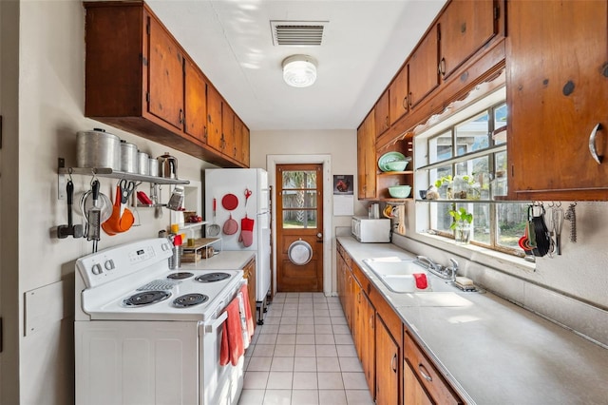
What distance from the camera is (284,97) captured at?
269 cm

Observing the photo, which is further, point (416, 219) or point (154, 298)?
point (416, 219)

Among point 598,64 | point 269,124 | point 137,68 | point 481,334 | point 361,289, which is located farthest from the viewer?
point 269,124

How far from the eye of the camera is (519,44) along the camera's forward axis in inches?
35.5

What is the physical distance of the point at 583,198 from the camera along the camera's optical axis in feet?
2.31

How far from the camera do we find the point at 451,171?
2.29 meters

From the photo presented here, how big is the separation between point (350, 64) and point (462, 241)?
1588mm

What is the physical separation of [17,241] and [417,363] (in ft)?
5.75

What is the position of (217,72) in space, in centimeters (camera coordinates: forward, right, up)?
(217, -71, 106)

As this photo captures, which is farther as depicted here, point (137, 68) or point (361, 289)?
point (361, 289)

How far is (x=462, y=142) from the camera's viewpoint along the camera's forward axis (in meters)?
2.18

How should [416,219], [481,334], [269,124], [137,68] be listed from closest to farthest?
[481,334] → [137,68] → [416,219] → [269,124]

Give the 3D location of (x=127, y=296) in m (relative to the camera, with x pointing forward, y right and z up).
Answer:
(1.56, -1.04, -0.55)

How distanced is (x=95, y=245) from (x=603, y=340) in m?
2.35

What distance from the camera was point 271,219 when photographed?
394 centimetres

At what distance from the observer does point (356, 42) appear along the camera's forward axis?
5.74 ft

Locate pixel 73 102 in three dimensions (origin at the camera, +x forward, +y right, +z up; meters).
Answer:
(1.36, -1.18, 0.52)

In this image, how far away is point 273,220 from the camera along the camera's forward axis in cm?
400

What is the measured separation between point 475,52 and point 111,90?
1.80 metres

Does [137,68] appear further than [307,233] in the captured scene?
No

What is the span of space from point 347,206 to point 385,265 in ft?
5.62

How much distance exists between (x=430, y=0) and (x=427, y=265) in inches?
69.7

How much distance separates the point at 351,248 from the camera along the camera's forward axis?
297 centimetres
